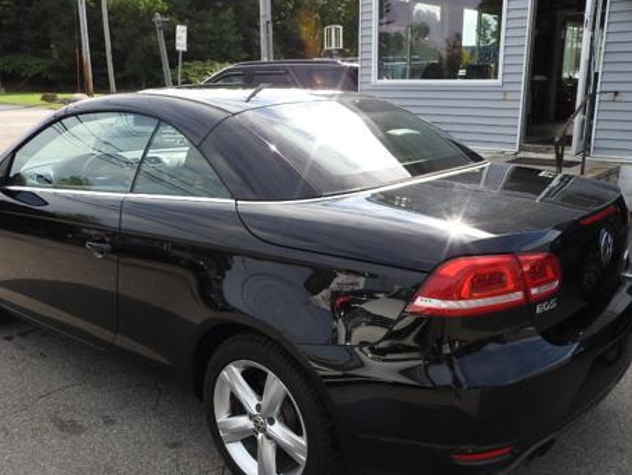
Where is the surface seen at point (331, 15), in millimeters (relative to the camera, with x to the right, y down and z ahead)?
(1307, -18514, 56521)

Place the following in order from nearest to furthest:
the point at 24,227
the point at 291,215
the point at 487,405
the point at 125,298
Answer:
the point at 487,405 < the point at 291,215 < the point at 125,298 < the point at 24,227

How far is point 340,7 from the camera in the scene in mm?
56587

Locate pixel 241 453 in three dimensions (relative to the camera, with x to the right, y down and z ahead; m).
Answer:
(-0.30, 0.87, 2.64)

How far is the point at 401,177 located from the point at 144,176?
1133 mm

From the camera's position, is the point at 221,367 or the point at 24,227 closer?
the point at 221,367

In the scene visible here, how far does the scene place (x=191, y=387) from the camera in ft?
9.20

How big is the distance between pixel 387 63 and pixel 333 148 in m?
7.51

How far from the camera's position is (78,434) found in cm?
311

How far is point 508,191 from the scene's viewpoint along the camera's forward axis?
104 inches

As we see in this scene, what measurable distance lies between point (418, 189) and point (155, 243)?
1101 mm

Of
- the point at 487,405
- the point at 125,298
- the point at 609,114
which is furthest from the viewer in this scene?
the point at 609,114

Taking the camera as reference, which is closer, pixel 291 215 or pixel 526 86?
pixel 291 215

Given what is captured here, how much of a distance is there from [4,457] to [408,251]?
207cm

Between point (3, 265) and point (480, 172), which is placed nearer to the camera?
point (480, 172)

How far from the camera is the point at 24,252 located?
3607 mm

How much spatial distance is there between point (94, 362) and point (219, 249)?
1.78m

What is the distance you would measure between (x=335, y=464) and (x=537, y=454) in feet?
2.31

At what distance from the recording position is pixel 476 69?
8.98 metres

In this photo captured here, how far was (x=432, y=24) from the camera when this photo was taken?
30.7ft

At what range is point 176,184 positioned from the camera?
2.83 metres

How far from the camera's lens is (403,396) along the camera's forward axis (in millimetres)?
2058

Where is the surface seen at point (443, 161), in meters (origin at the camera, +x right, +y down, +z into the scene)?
(0.61, -0.36, 3.17)
